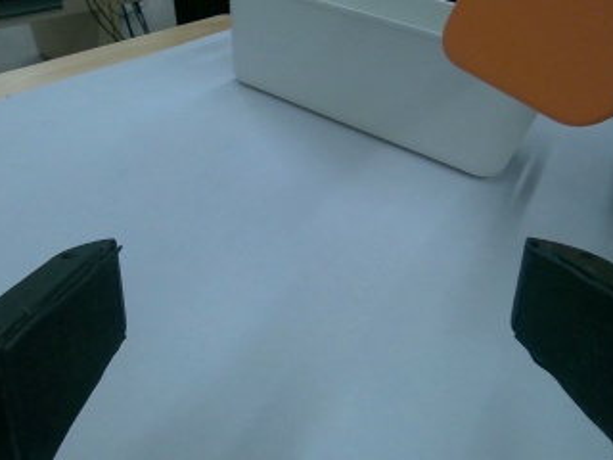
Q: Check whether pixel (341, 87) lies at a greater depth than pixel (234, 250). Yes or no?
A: yes
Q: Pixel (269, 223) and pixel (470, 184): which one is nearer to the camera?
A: pixel (269, 223)
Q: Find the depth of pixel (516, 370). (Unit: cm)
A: Around 21.2 centimetres.
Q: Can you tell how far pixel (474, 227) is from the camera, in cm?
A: Estimated at 29.2 centimetres.
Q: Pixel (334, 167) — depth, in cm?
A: That's 32.1 centimetres.
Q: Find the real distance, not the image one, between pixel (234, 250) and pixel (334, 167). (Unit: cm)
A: Just about 11.6 centimetres.
